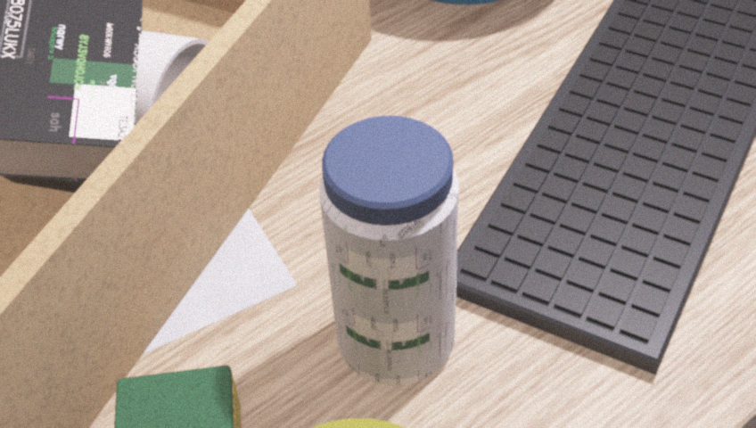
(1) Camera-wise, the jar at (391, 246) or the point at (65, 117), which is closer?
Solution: The jar at (391, 246), by the look of it.
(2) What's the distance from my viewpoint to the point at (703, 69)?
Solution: That's 69.6 cm.
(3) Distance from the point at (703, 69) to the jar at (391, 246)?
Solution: 33.8 cm
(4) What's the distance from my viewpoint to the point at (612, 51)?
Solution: Close to 71.0 cm.
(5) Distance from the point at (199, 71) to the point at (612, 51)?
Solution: Best guess: 30.6 cm.
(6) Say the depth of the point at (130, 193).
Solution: 51.4 cm or so.
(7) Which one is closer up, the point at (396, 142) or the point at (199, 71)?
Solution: The point at (396, 142) is closer.
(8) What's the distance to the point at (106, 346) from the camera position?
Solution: 53.6 cm, roughly.
